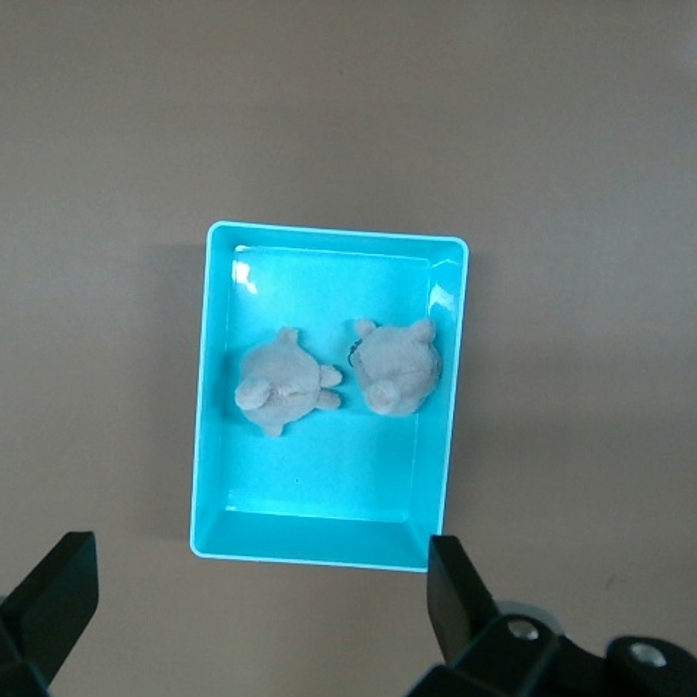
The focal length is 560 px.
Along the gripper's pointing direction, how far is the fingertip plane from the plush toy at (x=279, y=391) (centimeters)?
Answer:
Around 39.7 cm forward.
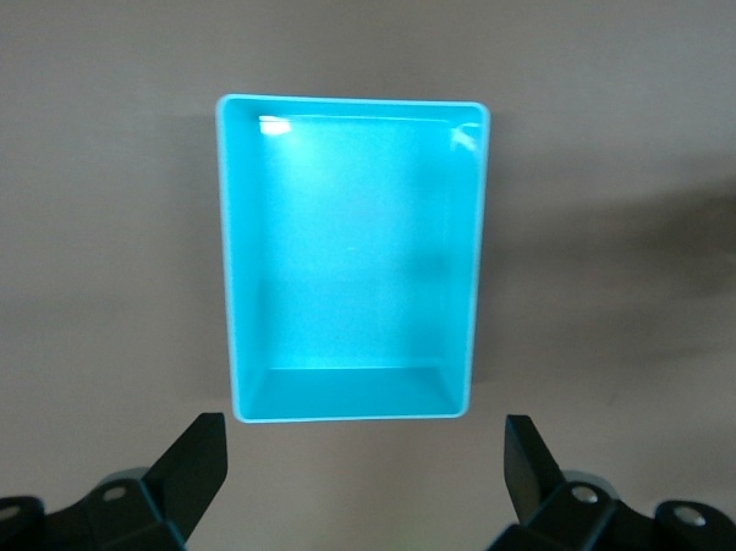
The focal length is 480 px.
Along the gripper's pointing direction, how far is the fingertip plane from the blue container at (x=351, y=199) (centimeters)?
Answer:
Around 38.8 cm forward.
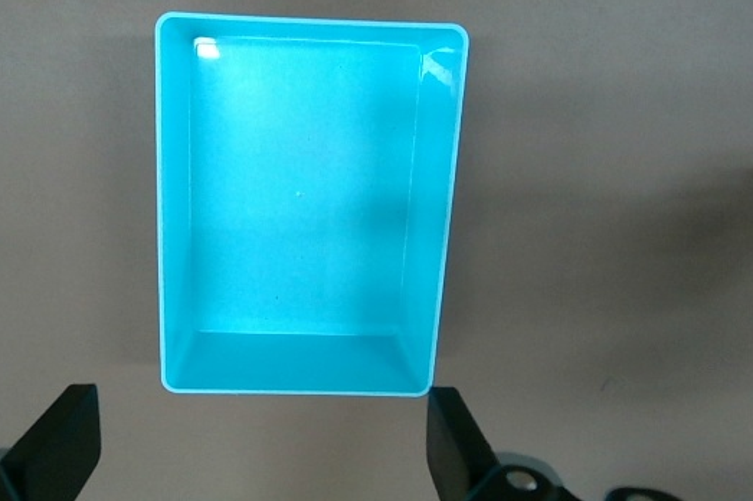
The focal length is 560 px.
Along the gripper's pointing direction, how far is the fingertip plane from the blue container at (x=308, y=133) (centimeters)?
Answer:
Around 39.2 cm forward.
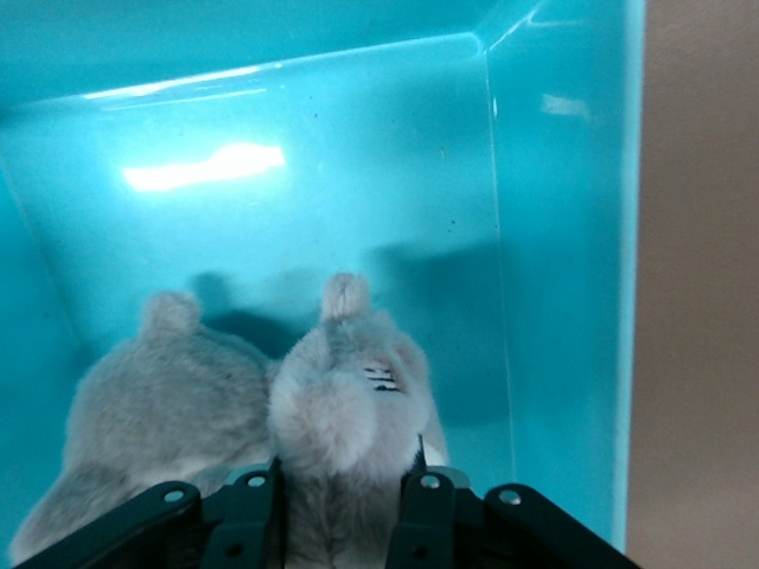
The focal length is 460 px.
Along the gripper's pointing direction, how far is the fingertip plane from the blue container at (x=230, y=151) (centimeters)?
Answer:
Around 5.2 cm forward.
